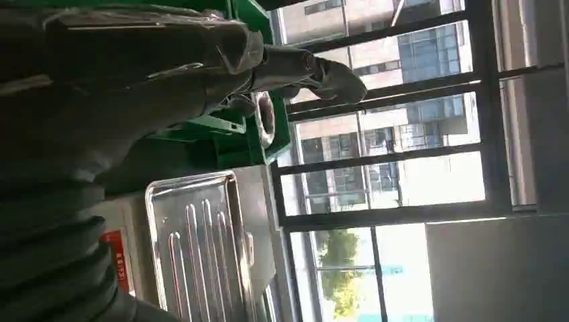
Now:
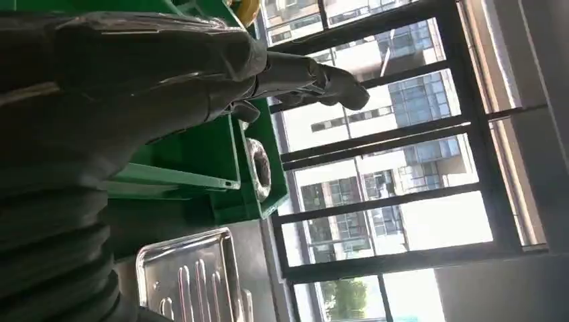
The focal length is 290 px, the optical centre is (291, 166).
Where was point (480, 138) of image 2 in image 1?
[488, 98]
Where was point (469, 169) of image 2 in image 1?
[471, 130]
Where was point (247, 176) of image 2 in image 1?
[252, 121]
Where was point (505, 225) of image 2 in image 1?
[499, 185]
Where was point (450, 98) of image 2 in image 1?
[462, 54]
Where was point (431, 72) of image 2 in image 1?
[445, 24]
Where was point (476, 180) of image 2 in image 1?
[477, 140]
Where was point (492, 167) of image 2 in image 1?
[495, 128]
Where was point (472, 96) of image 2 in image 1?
[486, 52]
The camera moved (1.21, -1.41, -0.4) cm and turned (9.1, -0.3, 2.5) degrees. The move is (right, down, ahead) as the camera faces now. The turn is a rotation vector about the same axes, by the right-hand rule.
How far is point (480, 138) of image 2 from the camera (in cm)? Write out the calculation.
Same point in image 1: (488, 98)
Lens distortion: small
Without the rotation = (488, 98) rotated by (-9.1, 0.3, -2.5) degrees = (483, 137)
Parallax in x = 483 - 480 = 3 px, too small to triangulate
Depth: about 209.1 cm
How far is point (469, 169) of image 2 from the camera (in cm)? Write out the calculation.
Same point in image 1: (471, 130)
Lens distortion: small
Without the rotation = (471, 130) rotated by (-9.1, 0.3, -2.5) degrees = (471, 168)
Parallax in x = 471 - 469 = 2 px, too small to triangulate
Depth: about 209.3 cm
